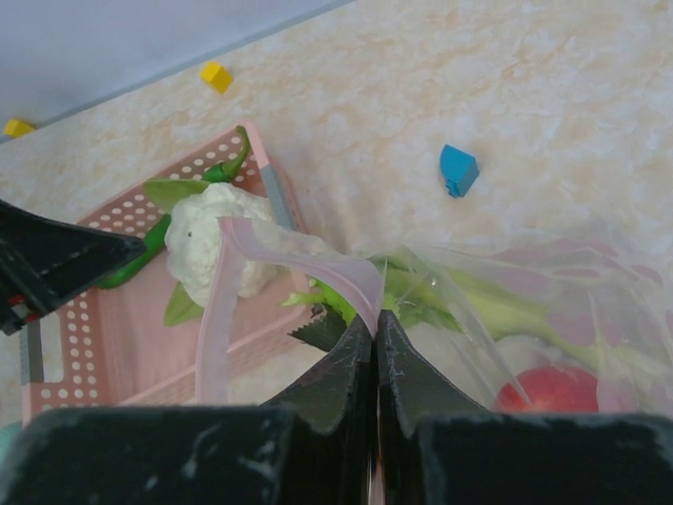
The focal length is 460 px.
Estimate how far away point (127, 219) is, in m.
0.481
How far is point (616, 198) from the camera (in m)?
0.384
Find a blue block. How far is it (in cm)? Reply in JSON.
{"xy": [457, 169], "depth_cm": 40.4}
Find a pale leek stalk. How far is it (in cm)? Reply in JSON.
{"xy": [500, 305], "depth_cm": 37.0}
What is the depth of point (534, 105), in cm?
43.5
